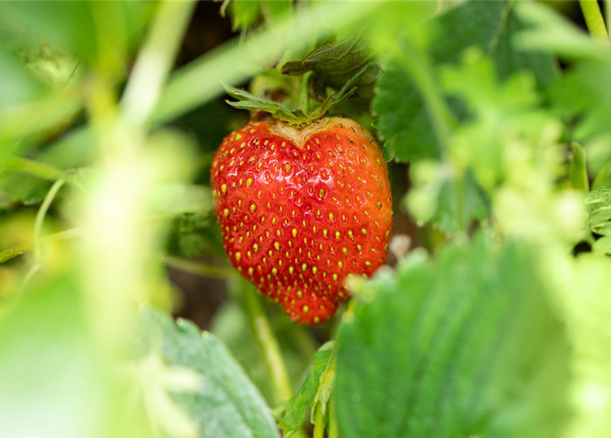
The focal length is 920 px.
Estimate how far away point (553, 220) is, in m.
0.134
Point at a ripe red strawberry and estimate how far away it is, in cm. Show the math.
Position in the image: (304, 209)
Opposite edges: (283, 123), (324, 318)
Apparent size = sqrt((324 - 283)^2 + (318 - 123)^2) = 199 px
True size: about 3.8 cm
Depth = focal length * true size / apparent size = 920 * 3.8 / 199 = 17.6 cm
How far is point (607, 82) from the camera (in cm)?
13.3
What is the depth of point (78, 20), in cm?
14.5
